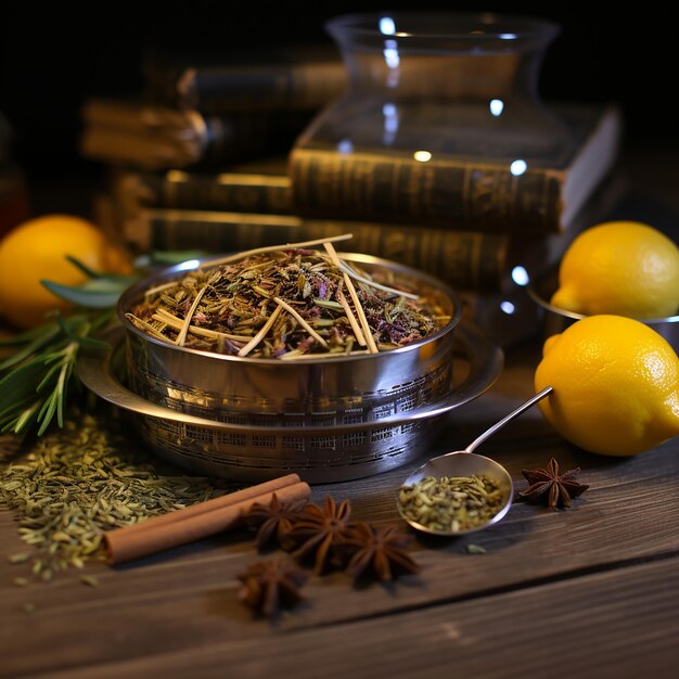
### how much behind the metal spoon at (471, 469) is pixel (413, 208)
Approximately 13.8 cm.

### How far off is the metal bowl at (296, 396) from pixel (146, 568)?
Estimated: 8.7 cm.

### depth of the cinnamon stick at (199, 520)
The depth is 51.7 cm.

### From the camera, how far is the metal bowl at (296, 396)?
Its depth is about 53.2 cm.

### I want to know how far the cinnamon stick at (199, 520) is from the metal spoon at (471, 469).
My estimate is 11.2 cm.

### Is the gap between the camera and pixel (146, 568) smaller than 24 cm? Yes or no?
no

### Need depth of pixel (266, 459) from the camera.
Close to 54.8 cm.

